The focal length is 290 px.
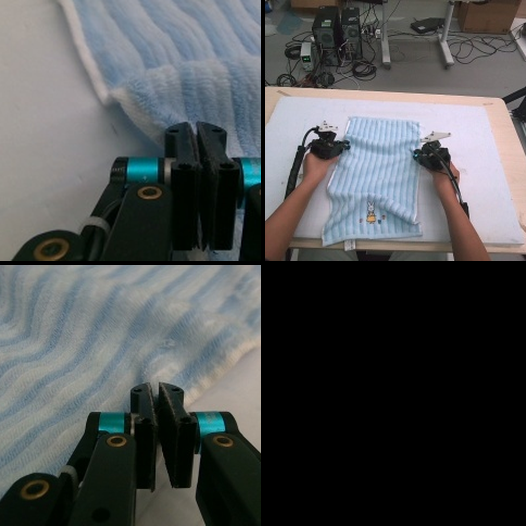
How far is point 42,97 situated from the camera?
0.128m

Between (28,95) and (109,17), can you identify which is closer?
(28,95)

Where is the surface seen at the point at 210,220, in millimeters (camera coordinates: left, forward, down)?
(-22, 78, 25)

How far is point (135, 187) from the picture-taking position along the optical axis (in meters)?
0.073

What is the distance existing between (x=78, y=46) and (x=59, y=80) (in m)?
0.019

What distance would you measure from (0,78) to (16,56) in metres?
0.014

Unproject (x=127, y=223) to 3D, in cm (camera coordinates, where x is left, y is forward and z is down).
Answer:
(0.0, 6.1, 2.0)

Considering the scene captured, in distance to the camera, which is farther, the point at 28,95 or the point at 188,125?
the point at 28,95

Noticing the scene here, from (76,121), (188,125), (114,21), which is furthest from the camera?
(114,21)

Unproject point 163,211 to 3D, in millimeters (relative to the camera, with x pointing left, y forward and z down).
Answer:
(-8, 64, 18)

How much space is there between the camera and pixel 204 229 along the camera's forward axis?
8.2cm

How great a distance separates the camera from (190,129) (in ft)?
0.314

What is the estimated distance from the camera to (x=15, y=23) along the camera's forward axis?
0.152 m

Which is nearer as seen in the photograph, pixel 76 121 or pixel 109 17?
pixel 76 121

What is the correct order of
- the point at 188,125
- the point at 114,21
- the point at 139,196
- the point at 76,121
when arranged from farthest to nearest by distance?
the point at 114,21 → the point at 76,121 → the point at 188,125 → the point at 139,196

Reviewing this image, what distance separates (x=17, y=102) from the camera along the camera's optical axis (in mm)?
126

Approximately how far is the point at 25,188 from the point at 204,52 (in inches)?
4.05

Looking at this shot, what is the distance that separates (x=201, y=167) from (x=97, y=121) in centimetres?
5.5

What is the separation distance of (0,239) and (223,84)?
0.325ft

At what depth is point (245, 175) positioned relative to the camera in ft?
0.251

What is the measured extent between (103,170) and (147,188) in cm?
4.1

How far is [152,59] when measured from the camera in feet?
0.429

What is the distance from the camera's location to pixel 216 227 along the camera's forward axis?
7.6cm
